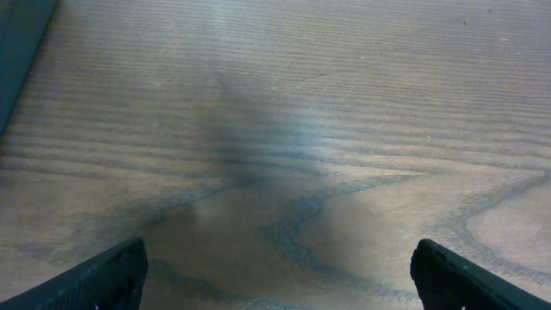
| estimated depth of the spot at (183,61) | 189 mm |
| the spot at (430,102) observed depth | 208 mm |
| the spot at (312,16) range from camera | 221 mm |
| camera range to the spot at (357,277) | 156 mm |
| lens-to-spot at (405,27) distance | 233 mm |
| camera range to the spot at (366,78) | 207 mm |
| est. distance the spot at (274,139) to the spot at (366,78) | 87 mm |
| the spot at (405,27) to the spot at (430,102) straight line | 73 mm |
